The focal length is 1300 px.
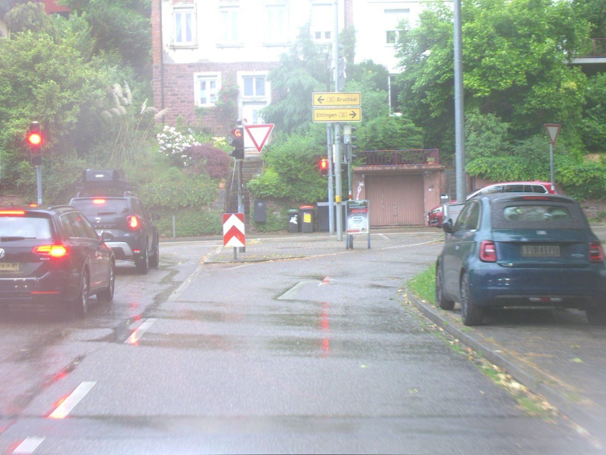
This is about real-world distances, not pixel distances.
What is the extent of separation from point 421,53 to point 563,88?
24.6 feet

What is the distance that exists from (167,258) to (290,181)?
73.5 feet

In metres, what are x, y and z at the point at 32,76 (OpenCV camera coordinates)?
(-10.83, -5.99, 51.80)

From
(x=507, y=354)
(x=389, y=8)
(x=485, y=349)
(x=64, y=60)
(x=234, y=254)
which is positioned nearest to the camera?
(x=507, y=354)

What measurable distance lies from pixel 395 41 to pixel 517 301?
151ft

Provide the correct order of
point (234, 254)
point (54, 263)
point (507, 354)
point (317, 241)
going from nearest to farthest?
point (507, 354), point (54, 263), point (234, 254), point (317, 241)

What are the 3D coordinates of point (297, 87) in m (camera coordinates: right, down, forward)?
(-0.25, -6.37, 59.28)

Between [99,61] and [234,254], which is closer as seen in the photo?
[234,254]

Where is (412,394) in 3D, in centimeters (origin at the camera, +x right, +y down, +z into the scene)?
(85, 129, 1009)

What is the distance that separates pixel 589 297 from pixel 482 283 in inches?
46.1

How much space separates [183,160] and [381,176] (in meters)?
8.45

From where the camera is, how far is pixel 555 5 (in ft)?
174

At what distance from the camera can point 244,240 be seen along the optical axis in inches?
1166

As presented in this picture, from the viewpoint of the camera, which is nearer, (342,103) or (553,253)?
(553,253)

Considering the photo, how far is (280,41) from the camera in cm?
5931

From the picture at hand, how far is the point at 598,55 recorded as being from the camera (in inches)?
2270

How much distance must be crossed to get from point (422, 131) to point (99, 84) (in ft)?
43.5

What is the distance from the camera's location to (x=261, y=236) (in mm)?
29677

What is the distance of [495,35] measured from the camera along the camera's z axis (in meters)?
52.0

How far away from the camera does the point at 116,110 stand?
53.0 metres

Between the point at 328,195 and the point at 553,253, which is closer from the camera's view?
the point at 553,253

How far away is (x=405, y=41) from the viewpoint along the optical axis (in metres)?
59.6

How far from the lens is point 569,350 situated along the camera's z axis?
1231cm
